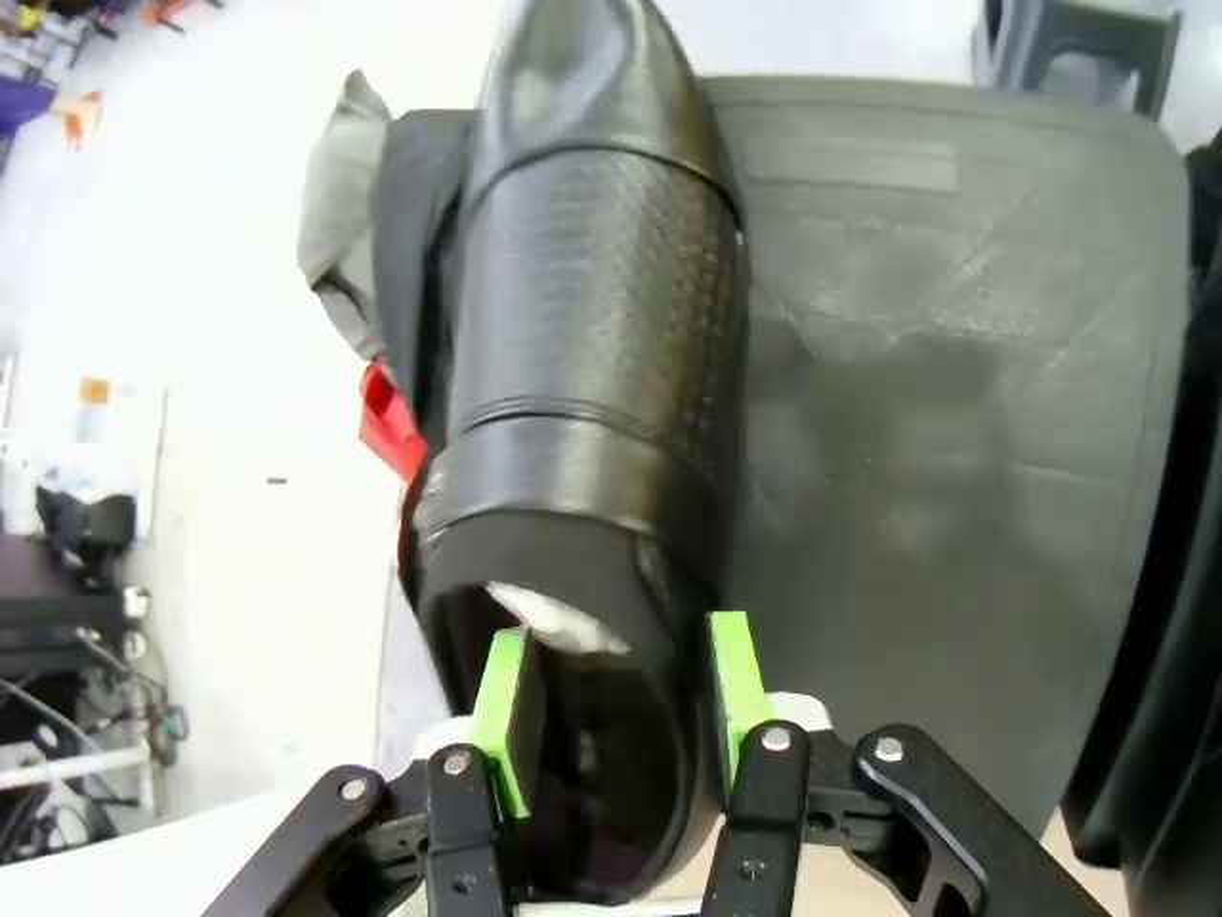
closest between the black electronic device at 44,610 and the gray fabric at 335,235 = The gray fabric.
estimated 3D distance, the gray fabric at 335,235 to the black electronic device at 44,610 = 206.9 centimetres.
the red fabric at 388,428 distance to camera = 81.0 centimetres.
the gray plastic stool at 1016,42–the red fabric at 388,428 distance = 103.6 centimetres.
